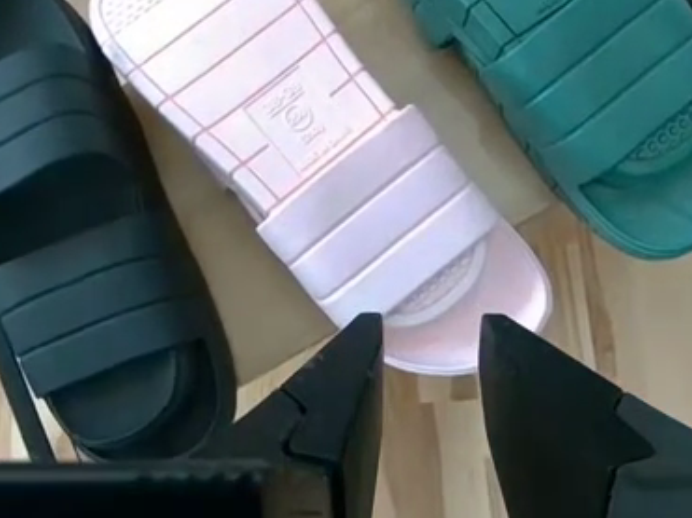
The depth of the point at [359, 347] is 89 mm.
The estimated depth of the shelf near [523, 192] from the camera is 327 mm.
Measured from the camera, the point at [394, 362] is 298 mm away.
Looking through the camera, the point at [579, 241] is about 463 mm away.
The scene depth at the point at [439, 366] is 295 mm.
The distance from the camera to the point at [295, 220] comes out to 285 mm.
Along the camera's viewing axis, the point at [459, 112] is 342 mm out.
The distance separating the point at [439, 366] and the point at [359, 347] is roughly 213 mm.
